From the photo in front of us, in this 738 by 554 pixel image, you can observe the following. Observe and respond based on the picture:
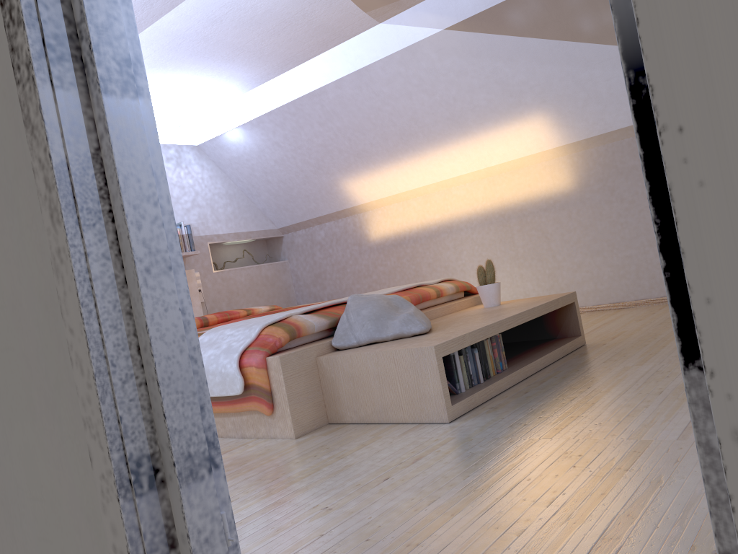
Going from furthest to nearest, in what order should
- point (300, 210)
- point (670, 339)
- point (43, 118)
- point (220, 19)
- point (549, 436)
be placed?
point (300, 210) > point (220, 19) > point (670, 339) > point (549, 436) > point (43, 118)

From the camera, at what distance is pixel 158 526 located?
3.50ft

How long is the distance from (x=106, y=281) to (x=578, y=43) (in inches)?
157

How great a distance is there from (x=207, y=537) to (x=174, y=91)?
4.70 m

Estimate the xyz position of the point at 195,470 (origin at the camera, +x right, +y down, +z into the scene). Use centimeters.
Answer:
(-30, 33, 110)

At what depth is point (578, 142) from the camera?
484 cm

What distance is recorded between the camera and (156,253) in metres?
1.10

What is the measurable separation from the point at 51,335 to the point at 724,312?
1429 mm

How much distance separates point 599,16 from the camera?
406 centimetres

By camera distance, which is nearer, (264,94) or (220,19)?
(220,19)

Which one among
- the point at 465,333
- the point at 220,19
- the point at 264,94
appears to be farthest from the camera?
the point at 264,94

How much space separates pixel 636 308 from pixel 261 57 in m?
3.35

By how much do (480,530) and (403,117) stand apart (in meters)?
4.18

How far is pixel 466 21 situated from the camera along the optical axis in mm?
4371

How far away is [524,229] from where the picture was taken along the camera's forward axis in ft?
17.3

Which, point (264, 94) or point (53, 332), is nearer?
point (53, 332)

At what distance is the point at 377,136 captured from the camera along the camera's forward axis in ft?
17.9

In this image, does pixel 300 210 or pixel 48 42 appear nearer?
pixel 48 42

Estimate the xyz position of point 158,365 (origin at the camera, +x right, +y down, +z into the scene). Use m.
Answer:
(-0.35, 0.15, 1.07)

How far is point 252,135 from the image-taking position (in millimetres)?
5950

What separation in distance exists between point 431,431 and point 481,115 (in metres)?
3.19

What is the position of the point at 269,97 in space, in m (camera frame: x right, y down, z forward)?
(-0.85, -1.54, 5.51)

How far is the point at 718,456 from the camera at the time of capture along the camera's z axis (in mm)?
546
